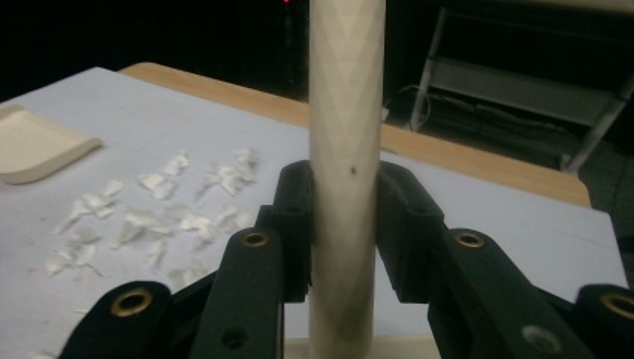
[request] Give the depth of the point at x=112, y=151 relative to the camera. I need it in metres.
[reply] 0.403 metres
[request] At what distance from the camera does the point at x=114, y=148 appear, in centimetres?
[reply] 40.6 centimetres
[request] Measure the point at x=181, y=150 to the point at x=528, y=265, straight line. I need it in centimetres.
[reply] 39.7 centimetres
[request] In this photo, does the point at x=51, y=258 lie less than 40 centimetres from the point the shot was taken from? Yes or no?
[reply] Yes
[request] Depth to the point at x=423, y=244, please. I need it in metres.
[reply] 0.076 metres
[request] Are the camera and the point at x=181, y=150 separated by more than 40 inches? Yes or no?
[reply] No
